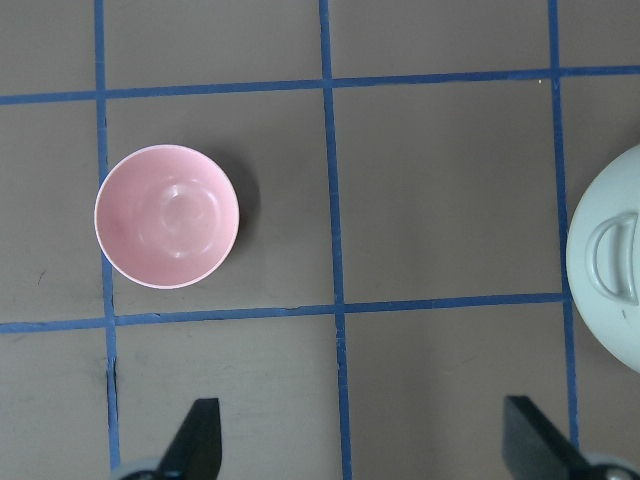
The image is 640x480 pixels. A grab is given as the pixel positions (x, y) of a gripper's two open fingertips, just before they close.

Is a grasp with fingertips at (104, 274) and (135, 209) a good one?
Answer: No

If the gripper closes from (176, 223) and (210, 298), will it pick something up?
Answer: Yes

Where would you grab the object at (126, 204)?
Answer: [[156, 291], [178, 223]]

